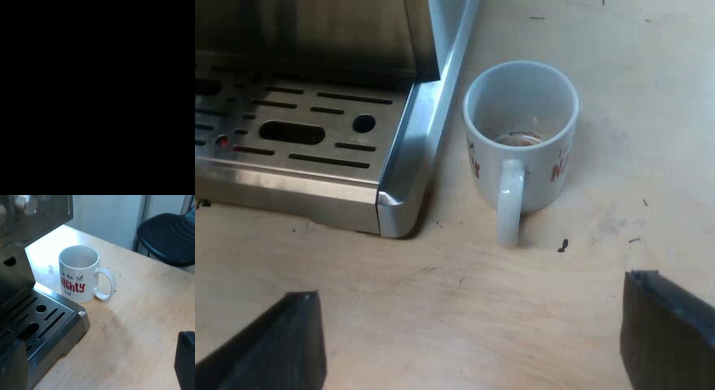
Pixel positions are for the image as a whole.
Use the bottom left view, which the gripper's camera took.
[request] I need the width of the white mug at (79, 274). I need it in cm.
[reply] About 10cm.
